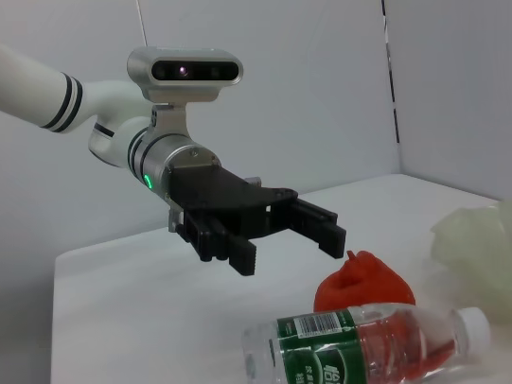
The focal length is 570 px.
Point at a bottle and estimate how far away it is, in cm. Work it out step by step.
Pixel: (374, 343)
Edge pixels: (243, 343), (489, 343)
Span in pixels = 489 - 243 = 246 px
Physical span ≈ 17.8 cm
Distance = focal length * physical span / span in pixels = 570 * 17.8 / 246 = 41.2 cm
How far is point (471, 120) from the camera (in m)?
0.804
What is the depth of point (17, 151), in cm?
84.6
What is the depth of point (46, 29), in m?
0.836
